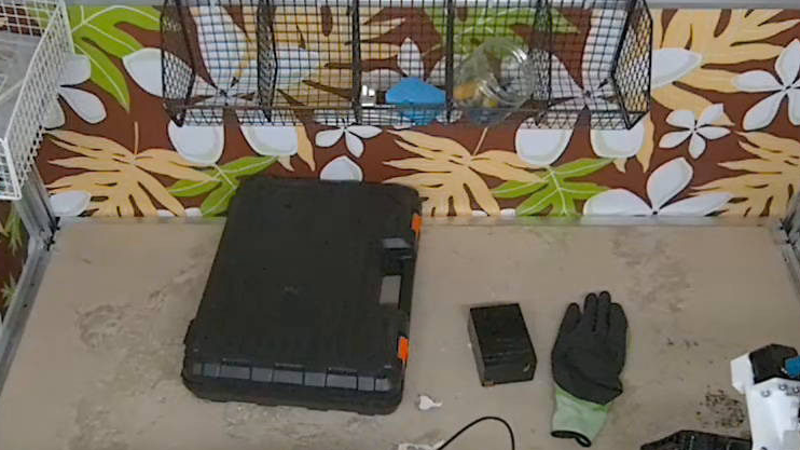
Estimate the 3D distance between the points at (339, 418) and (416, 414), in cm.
10.0
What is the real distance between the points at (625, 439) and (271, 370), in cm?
45.3
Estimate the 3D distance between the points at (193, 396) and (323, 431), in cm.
17.5
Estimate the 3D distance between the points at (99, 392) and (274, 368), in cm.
25.2
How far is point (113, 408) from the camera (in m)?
1.026
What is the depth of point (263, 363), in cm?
96.7
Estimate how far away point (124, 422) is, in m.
1.018
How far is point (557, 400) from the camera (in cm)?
100.1
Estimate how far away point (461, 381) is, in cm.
104.9
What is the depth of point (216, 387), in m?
0.979
